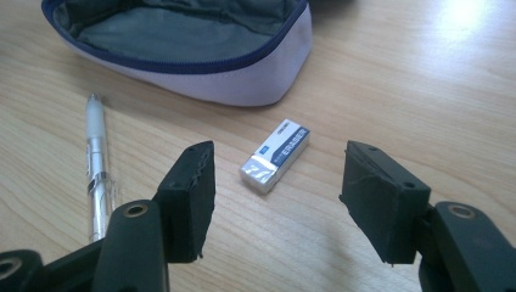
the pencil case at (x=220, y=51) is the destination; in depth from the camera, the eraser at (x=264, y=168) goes farther
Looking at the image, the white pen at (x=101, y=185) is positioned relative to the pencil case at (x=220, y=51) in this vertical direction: down.
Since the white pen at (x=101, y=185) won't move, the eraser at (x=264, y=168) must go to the left in the image to meet it.
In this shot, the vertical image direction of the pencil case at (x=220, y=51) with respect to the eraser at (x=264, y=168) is up.
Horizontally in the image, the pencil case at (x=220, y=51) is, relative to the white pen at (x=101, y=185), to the right.
